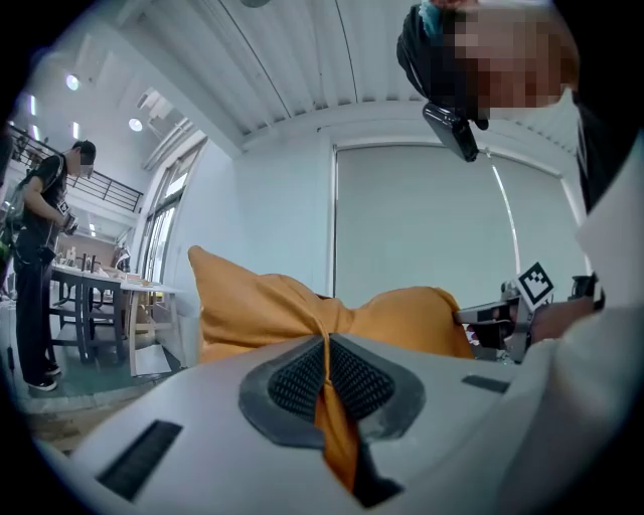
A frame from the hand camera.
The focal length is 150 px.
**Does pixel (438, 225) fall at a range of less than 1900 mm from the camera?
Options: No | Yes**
Yes

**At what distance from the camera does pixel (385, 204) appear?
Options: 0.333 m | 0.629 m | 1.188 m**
1.188 m

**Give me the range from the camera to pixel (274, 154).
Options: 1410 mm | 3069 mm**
1410 mm

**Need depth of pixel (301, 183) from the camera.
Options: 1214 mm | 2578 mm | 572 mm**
1214 mm

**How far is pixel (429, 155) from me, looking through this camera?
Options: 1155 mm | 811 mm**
1155 mm

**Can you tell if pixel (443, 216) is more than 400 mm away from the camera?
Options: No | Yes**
Yes

